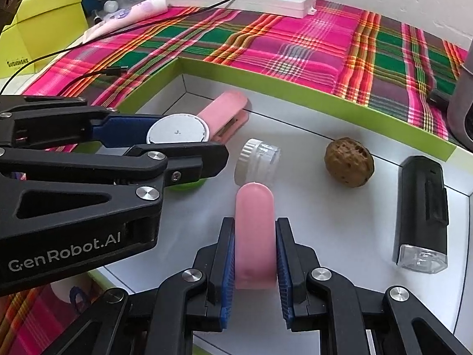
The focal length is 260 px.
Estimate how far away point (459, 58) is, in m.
0.265
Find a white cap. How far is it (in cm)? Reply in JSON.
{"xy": [181, 127], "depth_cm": 13.4}
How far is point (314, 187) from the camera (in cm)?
14.5
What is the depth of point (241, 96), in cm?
16.2
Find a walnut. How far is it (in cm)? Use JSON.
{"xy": [348, 161], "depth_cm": 12.7}
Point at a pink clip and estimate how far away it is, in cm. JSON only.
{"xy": [255, 255], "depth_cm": 10.0}
